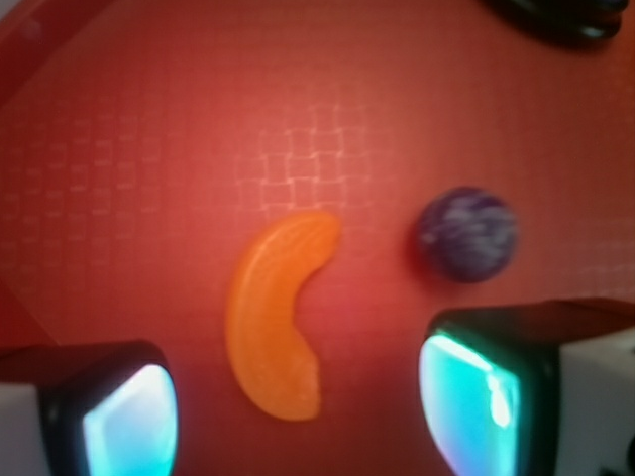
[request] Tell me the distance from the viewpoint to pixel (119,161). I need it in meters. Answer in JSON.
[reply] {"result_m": 0.104}
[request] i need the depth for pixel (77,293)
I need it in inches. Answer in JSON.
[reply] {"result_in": 3.8}
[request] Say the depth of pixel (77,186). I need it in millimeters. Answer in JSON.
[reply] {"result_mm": 102}
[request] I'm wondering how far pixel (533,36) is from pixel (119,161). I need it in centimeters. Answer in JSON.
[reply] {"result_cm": 15.9}
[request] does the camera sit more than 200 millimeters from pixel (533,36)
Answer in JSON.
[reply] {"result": false}
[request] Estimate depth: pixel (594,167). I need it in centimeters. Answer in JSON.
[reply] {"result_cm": 11.8}
